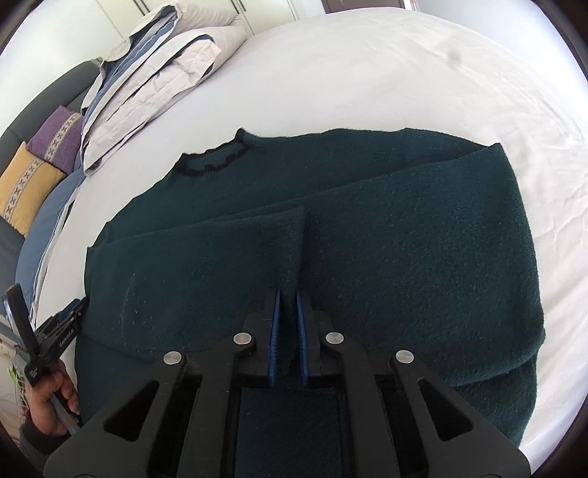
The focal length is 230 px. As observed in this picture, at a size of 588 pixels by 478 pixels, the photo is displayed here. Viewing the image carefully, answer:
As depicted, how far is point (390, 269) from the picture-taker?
12.0 centimetres

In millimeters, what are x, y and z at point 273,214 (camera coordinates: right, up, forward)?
(-12, 21, 164)

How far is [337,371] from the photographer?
67 millimetres

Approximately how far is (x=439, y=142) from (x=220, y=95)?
1.396ft

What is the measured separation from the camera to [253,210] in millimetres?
183

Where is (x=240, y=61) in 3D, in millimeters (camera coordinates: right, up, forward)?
(-145, 535, 504)

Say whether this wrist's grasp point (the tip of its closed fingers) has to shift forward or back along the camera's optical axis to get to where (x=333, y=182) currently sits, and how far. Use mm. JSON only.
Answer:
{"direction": "forward", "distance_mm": 39}

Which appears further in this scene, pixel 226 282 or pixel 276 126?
pixel 276 126

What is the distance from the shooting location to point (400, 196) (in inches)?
5.38

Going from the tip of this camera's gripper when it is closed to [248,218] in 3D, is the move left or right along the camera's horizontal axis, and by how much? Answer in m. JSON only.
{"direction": "left", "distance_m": 0.033}

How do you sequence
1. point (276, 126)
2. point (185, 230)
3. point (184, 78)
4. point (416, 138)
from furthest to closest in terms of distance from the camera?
point (184, 78), point (276, 126), point (185, 230), point (416, 138)

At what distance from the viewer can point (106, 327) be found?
183mm

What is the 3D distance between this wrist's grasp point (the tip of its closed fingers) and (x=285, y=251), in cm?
3.6

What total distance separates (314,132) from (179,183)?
0.17 m

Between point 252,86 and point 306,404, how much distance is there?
1.488ft

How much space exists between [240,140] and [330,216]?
16.3 centimetres

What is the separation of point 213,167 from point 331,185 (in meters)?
0.14

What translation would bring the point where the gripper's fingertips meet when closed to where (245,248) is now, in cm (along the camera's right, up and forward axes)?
(-3.2, 3.3, 3.1)

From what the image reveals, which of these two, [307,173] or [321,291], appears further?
[307,173]

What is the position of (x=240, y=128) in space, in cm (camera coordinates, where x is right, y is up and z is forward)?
(-6.3, 14.5, 25.7)

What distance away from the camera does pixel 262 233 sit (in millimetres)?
159

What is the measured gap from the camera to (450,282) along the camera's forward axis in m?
0.10

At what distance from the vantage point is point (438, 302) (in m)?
0.10

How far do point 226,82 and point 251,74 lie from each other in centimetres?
7.2

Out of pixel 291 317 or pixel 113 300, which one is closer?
pixel 291 317

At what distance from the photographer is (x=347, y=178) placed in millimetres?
166

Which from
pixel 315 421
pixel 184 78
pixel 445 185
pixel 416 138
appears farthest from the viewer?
pixel 184 78
